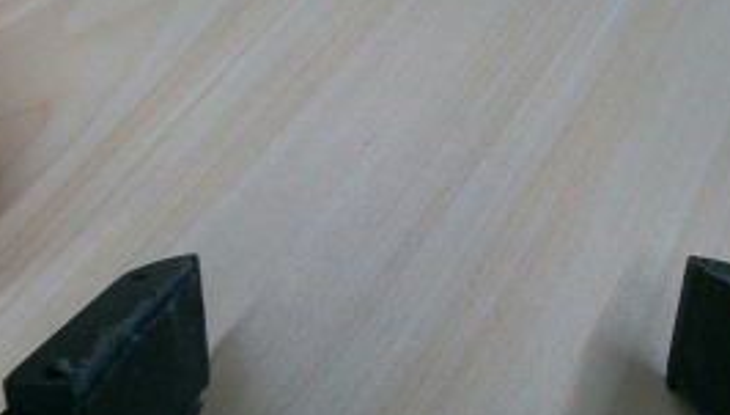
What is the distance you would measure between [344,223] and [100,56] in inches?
2.92

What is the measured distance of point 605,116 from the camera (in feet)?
0.429

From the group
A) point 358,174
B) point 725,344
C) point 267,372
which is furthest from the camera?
point 358,174

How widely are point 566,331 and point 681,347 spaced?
0.022 m

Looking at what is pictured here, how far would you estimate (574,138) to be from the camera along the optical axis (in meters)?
0.128

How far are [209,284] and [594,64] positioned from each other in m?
0.099

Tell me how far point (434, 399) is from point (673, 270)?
53 mm

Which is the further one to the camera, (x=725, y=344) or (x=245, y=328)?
(x=245, y=328)

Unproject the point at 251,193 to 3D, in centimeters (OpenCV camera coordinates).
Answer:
(-2.3, -0.3, 12.3)

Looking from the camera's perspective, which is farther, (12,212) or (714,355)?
(12,212)

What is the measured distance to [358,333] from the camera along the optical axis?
10.6 cm

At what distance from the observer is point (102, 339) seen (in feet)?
0.213

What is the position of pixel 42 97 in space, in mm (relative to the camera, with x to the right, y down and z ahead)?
(-72, -24, 138)

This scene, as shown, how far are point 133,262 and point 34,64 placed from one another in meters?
0.061

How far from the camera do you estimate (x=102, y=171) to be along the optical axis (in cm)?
12.7

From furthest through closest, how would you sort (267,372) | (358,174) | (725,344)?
(358,174)
(267,372)
(725,344)

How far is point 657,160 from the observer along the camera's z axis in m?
0.124

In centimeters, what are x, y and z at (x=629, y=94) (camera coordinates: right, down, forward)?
(6.0, -2.5, 13.4)

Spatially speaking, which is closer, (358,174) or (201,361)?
(201,361)

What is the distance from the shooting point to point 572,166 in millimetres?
124

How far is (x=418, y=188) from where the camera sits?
12.3 centimetres

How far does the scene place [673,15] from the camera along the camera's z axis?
147 mm

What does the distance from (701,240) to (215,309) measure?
9.5cm
